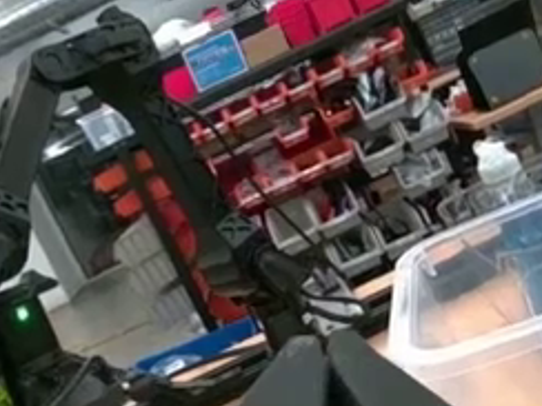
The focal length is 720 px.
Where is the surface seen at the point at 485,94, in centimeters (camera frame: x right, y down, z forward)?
(69.0, -34.9, 236.8)

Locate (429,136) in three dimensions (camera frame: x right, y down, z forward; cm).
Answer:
(50.9, -21.2, 235.3)

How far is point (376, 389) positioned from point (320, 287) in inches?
30.43

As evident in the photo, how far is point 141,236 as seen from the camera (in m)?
2.958

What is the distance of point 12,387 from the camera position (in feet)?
1.884

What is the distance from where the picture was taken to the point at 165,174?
0.739 meters

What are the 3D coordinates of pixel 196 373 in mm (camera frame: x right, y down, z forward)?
(-91, 207, 858)

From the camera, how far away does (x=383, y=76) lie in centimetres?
236.4

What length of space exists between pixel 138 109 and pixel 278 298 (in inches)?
9.62

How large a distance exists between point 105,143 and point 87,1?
92.52 inches

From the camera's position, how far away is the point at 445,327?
0.422m

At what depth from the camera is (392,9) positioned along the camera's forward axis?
2.347 m

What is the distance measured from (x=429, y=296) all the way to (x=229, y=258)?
0.335 meters

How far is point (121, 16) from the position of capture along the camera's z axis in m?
0.712

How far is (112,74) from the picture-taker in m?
0.704

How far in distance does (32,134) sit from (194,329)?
96.99 inches

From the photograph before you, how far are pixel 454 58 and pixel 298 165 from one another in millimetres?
648

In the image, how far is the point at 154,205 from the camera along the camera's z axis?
2807 millimetres
